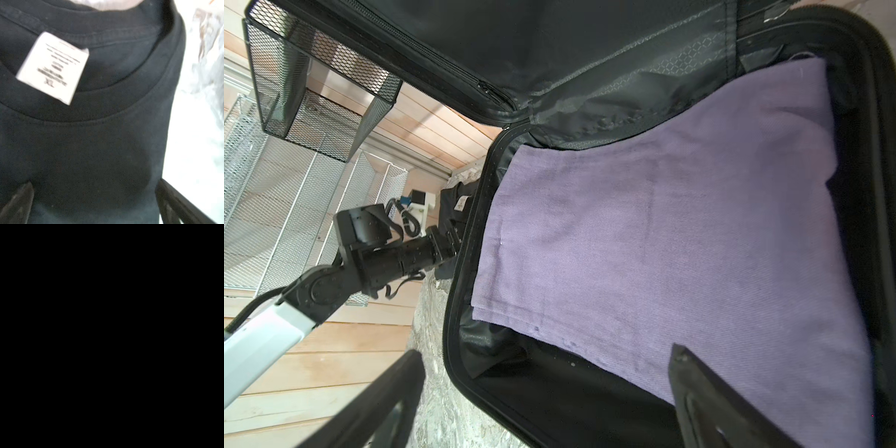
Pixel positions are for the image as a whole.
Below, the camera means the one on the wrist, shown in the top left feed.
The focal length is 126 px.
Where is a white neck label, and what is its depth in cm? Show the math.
Location: (54, 67)
Edge pixels: (29, 52), (79, 78)
Apparent span = √((79 - 29)² + (78 - 52)²) = 56 px
Physical span ≈ 3.8 cm
Depth = focal length × physical span / apparent span = 126 × 3.8 / 56 = 8.5 cm
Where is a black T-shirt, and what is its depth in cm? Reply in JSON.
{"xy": [73, 145], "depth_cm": 9.1}
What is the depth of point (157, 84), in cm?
10.9
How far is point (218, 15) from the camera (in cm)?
14.7
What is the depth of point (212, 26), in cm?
14.4
